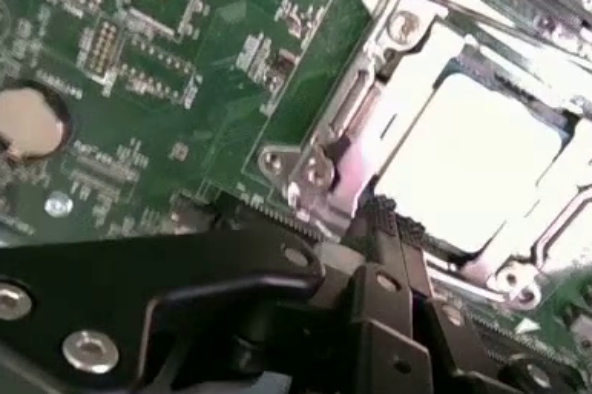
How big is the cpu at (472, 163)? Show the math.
Real size ~ 4.3 cm
Edges: (428, 230), (515, 99)
Apparent size = sqrt((515 - 428)**2 + (230 - 99)**2) = 157 px
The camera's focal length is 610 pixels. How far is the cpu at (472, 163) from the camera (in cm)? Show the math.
Distance = focal length * real size / apparent size = 610 * 4.3 / 157 = 16.7 cm
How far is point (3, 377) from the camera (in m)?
0.067
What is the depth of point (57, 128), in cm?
17.0
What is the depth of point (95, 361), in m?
0.071
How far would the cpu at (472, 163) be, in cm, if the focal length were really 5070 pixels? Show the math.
Distance = focal length * real size / apparent size = 5070 * 4.3 / 157 = 138.9 cm
